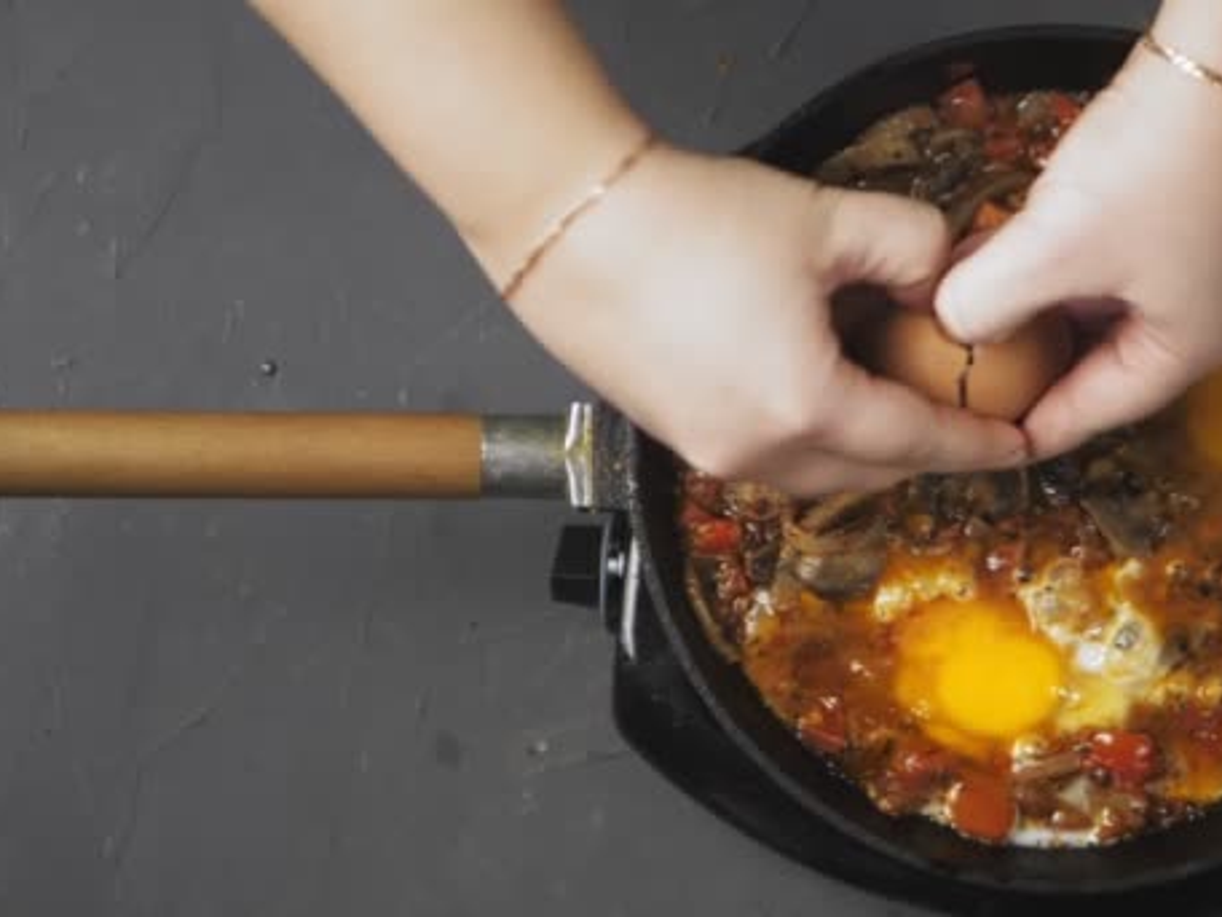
| d(the brown egg at 966,365, the gold bracelet at 574,215) | 4.5 in |
| the gold bracelet at 574,215 size along longest axis | 2.2 in |
| real length of the brown egg at 966,365 | 2.2 in |
